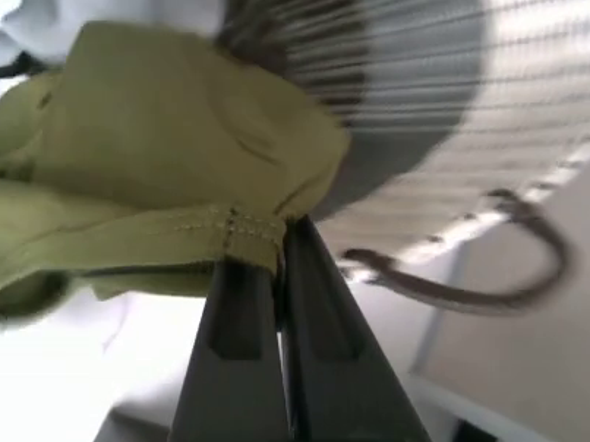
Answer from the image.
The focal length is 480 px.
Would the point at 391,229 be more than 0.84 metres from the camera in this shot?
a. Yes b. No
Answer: b.
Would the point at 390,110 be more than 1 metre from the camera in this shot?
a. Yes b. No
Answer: b.
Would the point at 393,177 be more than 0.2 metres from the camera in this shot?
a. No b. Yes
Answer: b.
